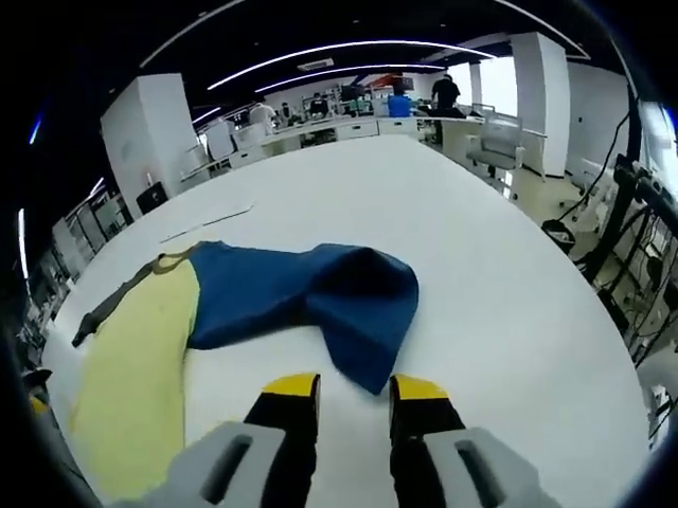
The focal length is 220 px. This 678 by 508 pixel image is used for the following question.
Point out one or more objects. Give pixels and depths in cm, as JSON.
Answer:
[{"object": "blue sleeve", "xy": [307, 292], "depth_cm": 17.6}, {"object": "flat sheet", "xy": [207, 224], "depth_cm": 40.5}]

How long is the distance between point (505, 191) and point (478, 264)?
2503mm

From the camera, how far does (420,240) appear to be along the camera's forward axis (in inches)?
9.35

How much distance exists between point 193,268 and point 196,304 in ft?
0.304

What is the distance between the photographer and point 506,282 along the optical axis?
172 mm

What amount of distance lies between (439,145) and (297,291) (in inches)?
177.76

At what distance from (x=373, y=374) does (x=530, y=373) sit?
11.5 cm

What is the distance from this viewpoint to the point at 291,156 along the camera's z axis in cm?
75.9

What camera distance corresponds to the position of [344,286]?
0.560 feet

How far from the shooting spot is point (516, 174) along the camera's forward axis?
2.392 m

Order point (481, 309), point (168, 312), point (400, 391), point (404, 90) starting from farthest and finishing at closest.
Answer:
1. point (404, 90)
2. point (168, 312)
3. point (481, 309)
4. point (400, 391)

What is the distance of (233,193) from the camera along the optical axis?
0.533 metres

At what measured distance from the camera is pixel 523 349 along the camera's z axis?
0.122m

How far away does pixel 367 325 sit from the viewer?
14.5 centimetres

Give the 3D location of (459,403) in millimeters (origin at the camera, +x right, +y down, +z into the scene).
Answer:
(68, 83, 110)

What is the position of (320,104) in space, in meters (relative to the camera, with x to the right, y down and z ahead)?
(-0.731, -4.111, 4.367)

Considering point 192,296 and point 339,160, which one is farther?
point 339,160

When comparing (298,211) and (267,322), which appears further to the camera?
(298,211)
